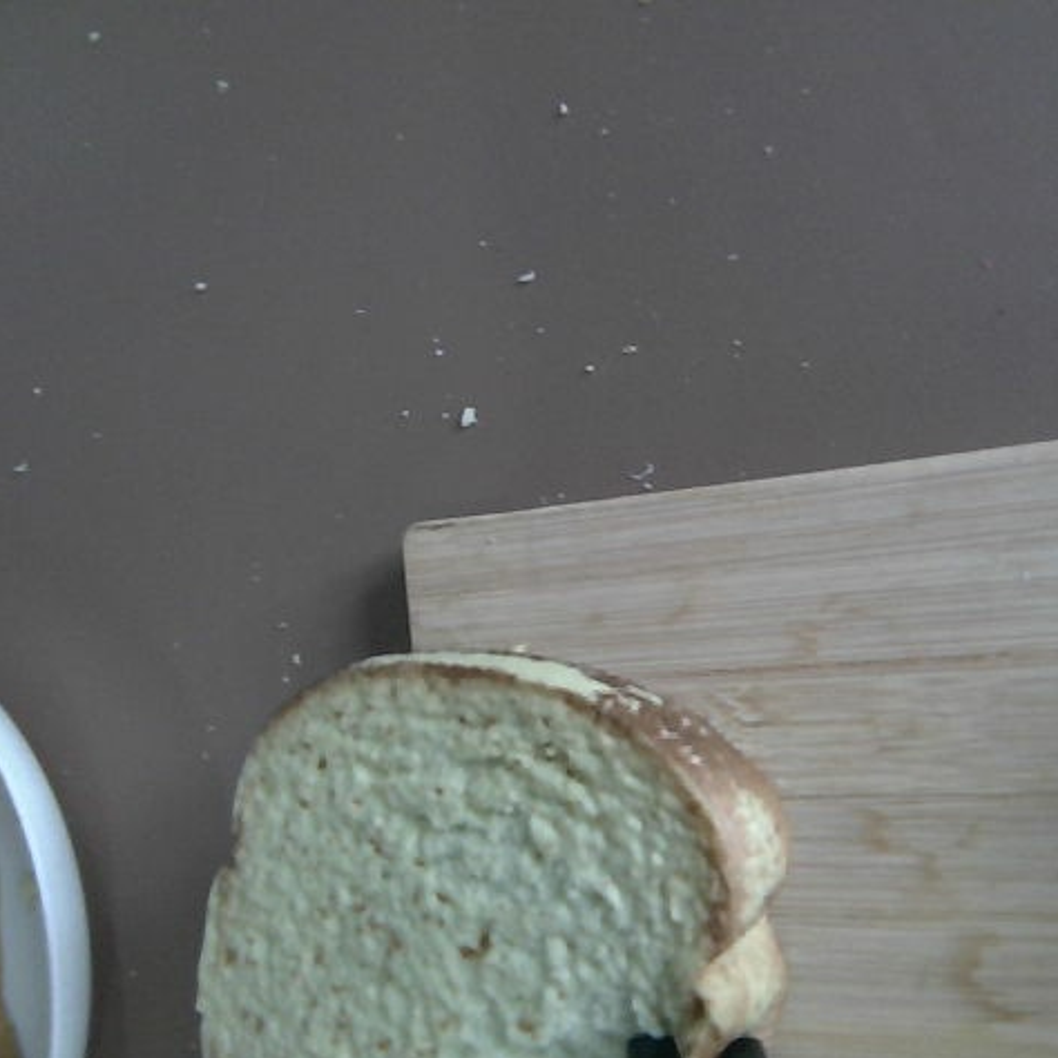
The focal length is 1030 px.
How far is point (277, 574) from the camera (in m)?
0.270
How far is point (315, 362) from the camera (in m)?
0.270
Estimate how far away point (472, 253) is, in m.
0.256
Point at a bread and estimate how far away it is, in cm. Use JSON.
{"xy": [510, 860], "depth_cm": 15.0}
